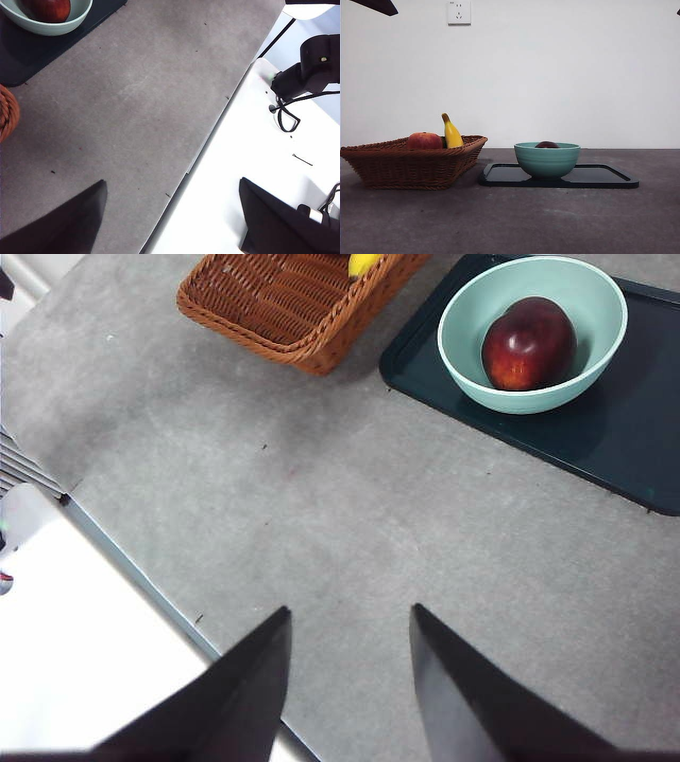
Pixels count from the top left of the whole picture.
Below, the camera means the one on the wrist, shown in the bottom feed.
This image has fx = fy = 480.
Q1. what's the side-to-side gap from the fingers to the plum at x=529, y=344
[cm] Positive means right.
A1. 12.0

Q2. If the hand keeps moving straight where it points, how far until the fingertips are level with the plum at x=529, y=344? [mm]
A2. 233

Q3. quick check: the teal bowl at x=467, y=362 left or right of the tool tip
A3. right

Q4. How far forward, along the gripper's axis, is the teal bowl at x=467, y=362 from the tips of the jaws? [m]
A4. 0.284

